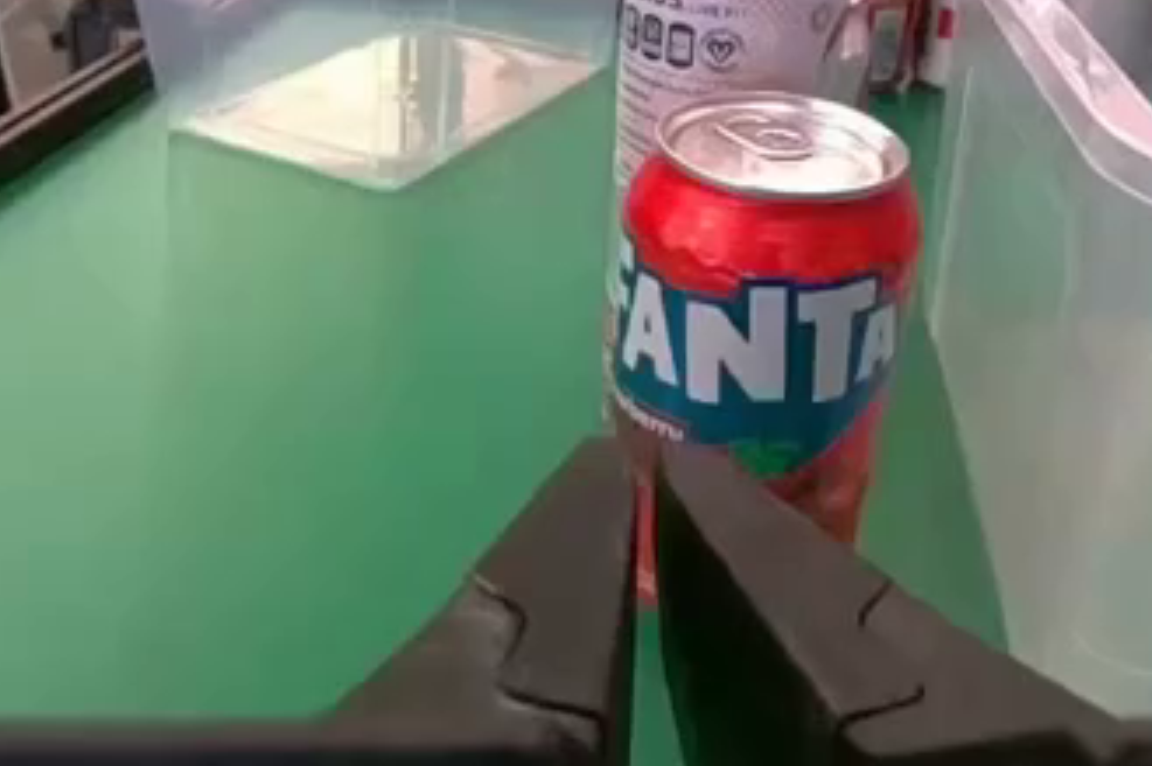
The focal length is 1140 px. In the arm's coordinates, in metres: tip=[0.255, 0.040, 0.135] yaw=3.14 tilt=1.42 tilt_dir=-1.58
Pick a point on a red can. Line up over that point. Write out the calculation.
Red can: at (768, 246)
Going straight down, the gripper lands: below the image
Gap right in the image ≈ 0.035 m
Gap up in the image ≈ 0.111 m
Image right, in the arm's axes = (cos(yaw), sin(yaw)) = (cos(3.14), sin(3.14)) = (-1.000, 0.002)
Image up, in the arm's axes = (-sin(yaw), cos(yaw)) = (-0.002, -1.000)
Move = gap right × image right + gap up × image up = 0.035 × (-1.000, 0.002) + 0.111 × (-0.002, -1.000) = (-0.035, -0.111) m
Target = tip + move = (0.255, 0.040) + (-0.035, -0.111) = (0.220, -0.071) m
Distance to move = √((-0.035)² + (-0.111)²) = 0.116 m
Lined up already (within 0.02 m)? 0.116 ≥ 0.02, so no
